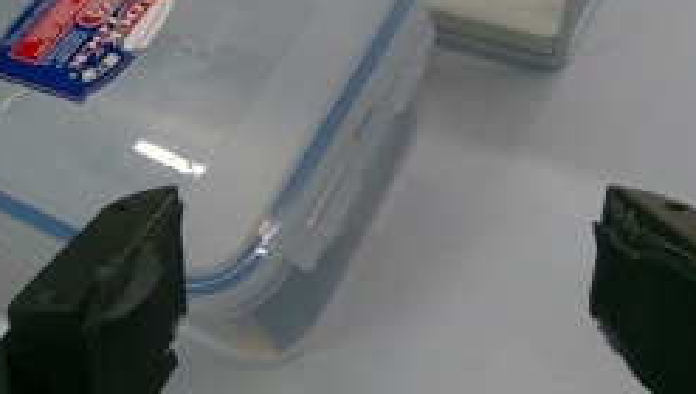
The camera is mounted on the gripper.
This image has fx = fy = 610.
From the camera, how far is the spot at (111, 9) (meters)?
Around 0.189 m.
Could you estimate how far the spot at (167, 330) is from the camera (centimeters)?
That's 8.9 cm.
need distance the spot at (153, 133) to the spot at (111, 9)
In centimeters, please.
It's about 5.5 cm.
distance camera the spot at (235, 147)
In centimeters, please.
The spot at (235, 147) sits about 15.6 cm away.
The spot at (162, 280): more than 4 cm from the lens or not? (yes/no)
Yes.
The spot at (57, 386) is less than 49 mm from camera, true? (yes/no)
No.
